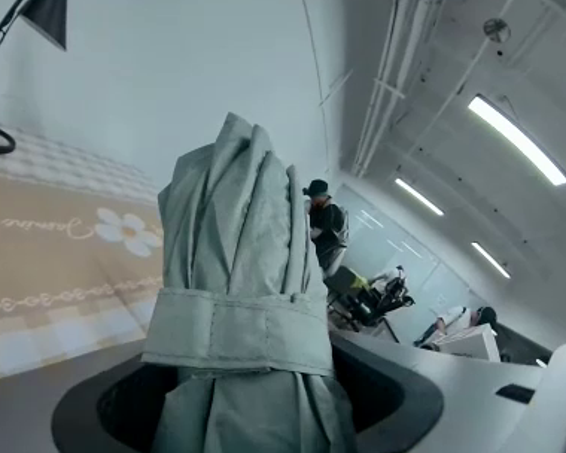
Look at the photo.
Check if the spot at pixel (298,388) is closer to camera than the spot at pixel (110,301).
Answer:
Yes.
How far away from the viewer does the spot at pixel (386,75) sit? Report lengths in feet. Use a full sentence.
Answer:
The camera is separated from the spot at pixel (386,75) by 6.6 ft.
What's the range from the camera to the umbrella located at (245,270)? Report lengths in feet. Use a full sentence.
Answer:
The umbrella located at (245,270) has a depth from the camera of 0.3 ft.
